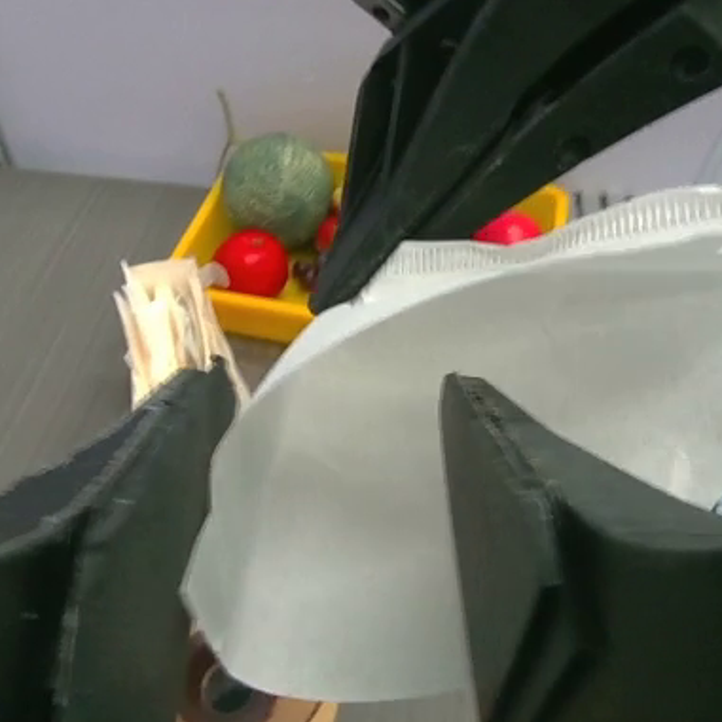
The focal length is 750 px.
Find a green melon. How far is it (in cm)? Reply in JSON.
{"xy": [279, 180], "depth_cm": 73.2}
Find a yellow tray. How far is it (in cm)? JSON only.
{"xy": [279, 317], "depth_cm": 68.5}
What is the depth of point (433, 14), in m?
0.19
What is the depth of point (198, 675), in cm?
39.6
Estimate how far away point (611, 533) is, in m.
0.07
